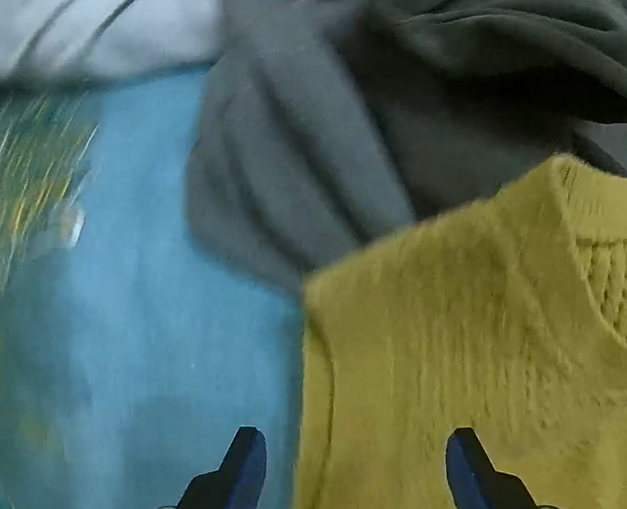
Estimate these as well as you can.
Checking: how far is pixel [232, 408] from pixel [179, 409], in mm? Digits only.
36

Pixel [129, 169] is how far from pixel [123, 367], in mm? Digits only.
145

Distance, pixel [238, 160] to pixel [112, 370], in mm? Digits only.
159

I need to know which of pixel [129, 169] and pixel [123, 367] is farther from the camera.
pixel [129, 169]

